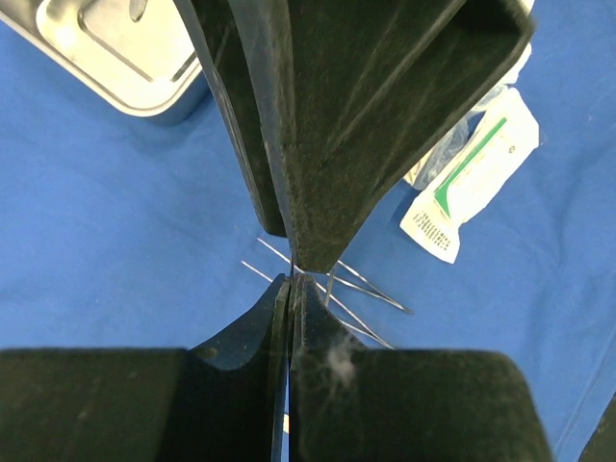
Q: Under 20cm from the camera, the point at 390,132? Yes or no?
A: Yes.
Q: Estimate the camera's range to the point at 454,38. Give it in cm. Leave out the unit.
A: 8.6
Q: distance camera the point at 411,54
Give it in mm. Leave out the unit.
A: 77
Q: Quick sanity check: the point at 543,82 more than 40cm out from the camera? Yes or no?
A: No.
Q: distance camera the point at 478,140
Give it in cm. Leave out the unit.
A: 27.3
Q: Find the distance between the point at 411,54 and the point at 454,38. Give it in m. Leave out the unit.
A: 0.018
